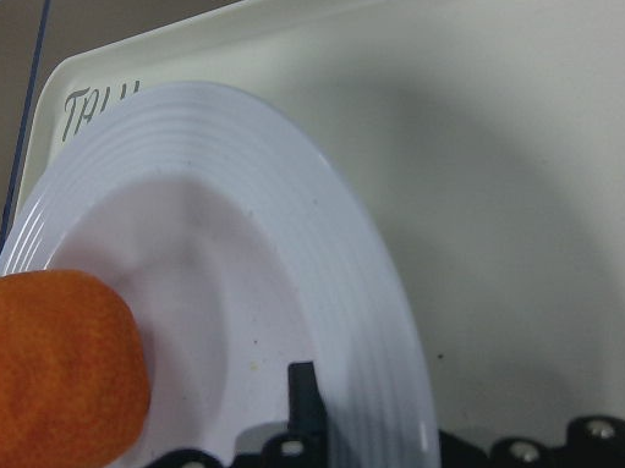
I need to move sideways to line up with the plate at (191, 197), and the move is 3.9 centimeters to the left.
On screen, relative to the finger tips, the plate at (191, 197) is higher.
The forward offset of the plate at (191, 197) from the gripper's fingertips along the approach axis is 1.4 centimeters.
